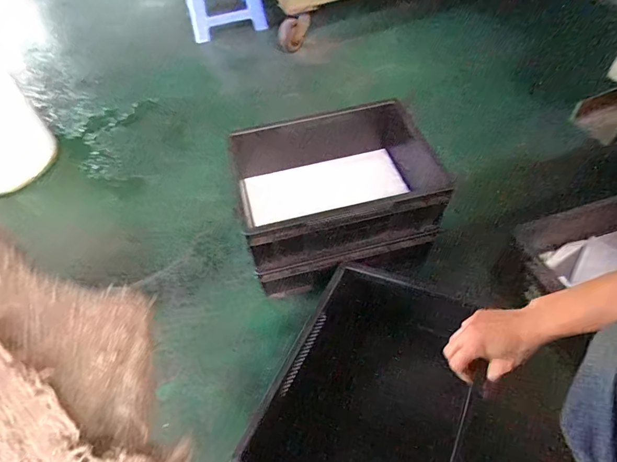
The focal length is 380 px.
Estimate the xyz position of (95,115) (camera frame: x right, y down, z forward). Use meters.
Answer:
(-0.631, -0.341, 1.124)

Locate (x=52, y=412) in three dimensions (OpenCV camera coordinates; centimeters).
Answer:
(-8.4, 5.9, 12.4)

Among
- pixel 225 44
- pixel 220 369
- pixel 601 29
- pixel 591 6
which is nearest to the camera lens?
pixel 591 6

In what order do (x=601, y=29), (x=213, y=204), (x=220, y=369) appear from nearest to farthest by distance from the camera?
(x=601, y=29) → (x=220, y=369) → (x=213, y=204)

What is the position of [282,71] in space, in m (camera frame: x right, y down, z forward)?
(-0.097, -0.589, 1.401)

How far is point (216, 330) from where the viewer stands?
0.715m

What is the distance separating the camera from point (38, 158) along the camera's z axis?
1.011 m

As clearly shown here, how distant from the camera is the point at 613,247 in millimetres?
748

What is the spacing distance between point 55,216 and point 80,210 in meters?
0.064

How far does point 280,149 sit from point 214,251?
0.258 m

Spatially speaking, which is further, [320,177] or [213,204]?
[213,204]

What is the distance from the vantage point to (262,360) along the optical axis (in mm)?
685

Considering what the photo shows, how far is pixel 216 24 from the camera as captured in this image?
135.1cm

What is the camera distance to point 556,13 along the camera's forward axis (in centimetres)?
42.4

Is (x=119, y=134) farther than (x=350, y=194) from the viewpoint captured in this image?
Yes

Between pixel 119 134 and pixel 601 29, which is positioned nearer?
pixel 601 29

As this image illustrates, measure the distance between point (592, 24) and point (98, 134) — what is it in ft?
3.711

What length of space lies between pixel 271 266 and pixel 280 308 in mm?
128

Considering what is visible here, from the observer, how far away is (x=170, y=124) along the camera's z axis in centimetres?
108.3

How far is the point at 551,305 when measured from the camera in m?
0.426

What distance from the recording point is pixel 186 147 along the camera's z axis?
41.55 inches

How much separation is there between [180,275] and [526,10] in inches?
27.15
